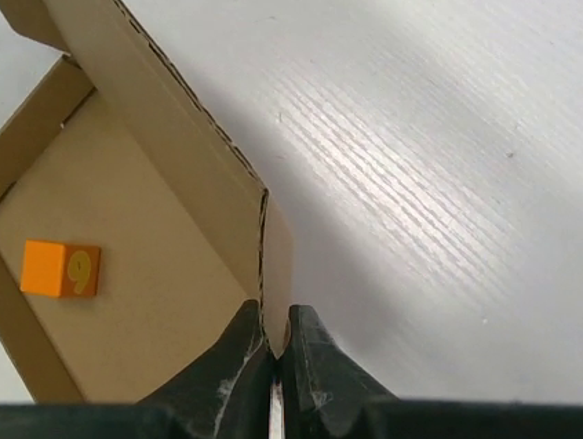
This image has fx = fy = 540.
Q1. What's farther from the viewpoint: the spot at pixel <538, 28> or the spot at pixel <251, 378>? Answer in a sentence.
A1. Of the spot at pixel <538, 28> and the spot at pixel <251, 378>, the one sitting further away is the spot at pixel <538, 28>.

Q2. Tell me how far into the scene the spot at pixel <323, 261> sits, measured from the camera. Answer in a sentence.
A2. Looking through the camera, the spot at pixel <323, 261> is about 27.5cm away.

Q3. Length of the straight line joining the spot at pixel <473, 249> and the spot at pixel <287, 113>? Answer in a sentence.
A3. The spot at pixel <287, 113> lies at a distance from the spot at pixel <473, 249> of about 11.9cm.

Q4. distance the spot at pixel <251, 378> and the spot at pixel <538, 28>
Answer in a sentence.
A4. The actual distance between the spot at pixel <251, 378> and the spot at pixel <538, 28> is close to 24.5cm.

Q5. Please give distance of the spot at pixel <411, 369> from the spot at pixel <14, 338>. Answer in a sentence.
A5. Between the spot at pixel <411, 369> and the spot at pixel <14, 338>, the distance is 21.8cm.

